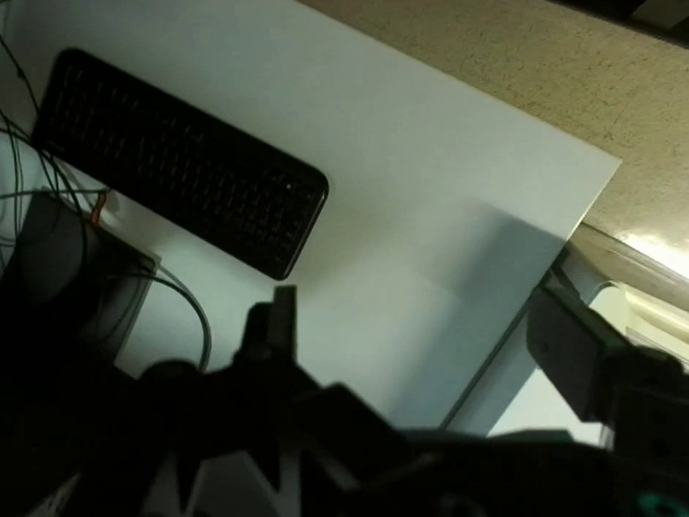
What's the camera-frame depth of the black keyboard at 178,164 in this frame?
30.1in
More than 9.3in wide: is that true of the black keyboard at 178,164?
no
